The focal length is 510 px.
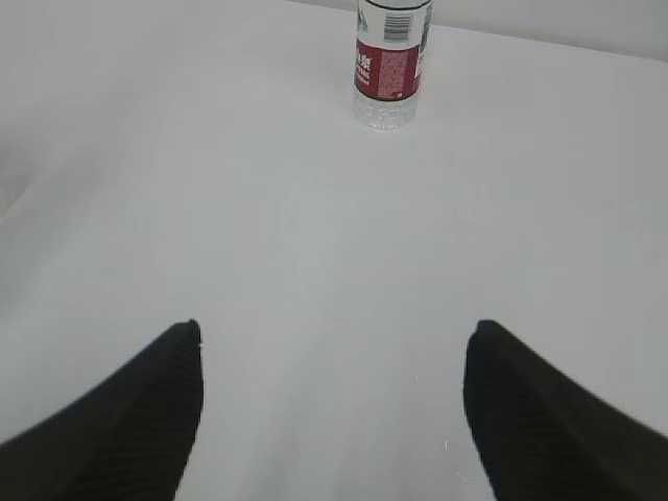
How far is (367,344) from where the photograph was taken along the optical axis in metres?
0.367

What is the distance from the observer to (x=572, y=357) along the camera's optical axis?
364 millimetres

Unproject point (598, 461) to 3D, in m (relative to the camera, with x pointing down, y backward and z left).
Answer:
(0.031, -0.069, -0.035)

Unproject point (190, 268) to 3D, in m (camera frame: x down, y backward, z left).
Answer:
(0.029, -0.404, 0.115)

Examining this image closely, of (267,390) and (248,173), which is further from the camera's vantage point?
(248,173)

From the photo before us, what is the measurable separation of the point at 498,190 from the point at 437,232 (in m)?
0.077

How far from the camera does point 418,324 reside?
1.241ft

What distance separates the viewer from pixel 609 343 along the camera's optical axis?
370mm

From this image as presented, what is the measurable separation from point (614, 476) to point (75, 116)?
0.549 metres

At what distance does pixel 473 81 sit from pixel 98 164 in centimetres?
38.9

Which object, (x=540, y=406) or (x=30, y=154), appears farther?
(x=30, y=154)

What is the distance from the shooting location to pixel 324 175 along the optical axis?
470 mm

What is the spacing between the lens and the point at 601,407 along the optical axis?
0.264ft

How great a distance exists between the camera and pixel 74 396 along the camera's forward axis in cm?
34.3

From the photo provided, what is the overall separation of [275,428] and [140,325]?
126mm

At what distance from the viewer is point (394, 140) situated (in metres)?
0.499

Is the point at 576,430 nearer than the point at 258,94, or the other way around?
the point at 576,430

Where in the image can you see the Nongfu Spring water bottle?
(391,63)
